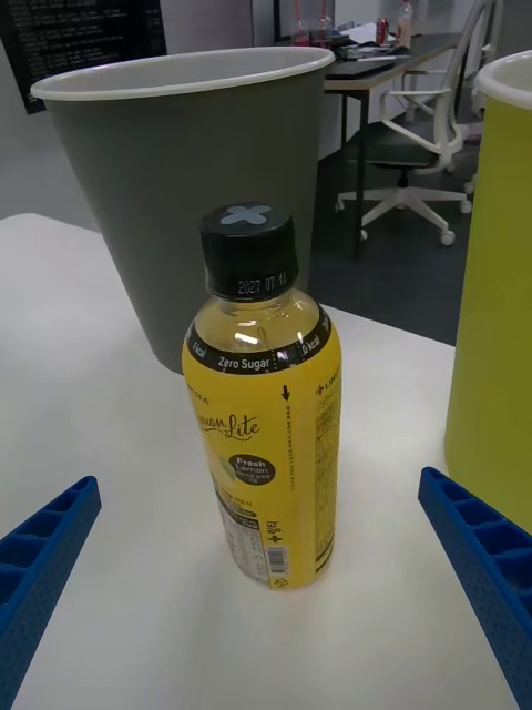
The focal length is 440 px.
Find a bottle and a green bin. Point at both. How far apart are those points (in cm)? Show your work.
Bottle: at (263, 417), depth ≈ 15.3 cm
Green bin: at (498, 277), depth ≈ 18.7 cm
Offset across the image ≈ 11.6 cm
Depth offset = 18.7 - 15.3 = 3.4 cm
Total distance = √(offset across the image² + depth offset²) = √(11.6² + 3.4²) = 12.1 cm
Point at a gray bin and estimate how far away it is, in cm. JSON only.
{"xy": [165, 189], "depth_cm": 26.7}
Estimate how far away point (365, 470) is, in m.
0.305
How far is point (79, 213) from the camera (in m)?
1.762
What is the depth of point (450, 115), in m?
1.928
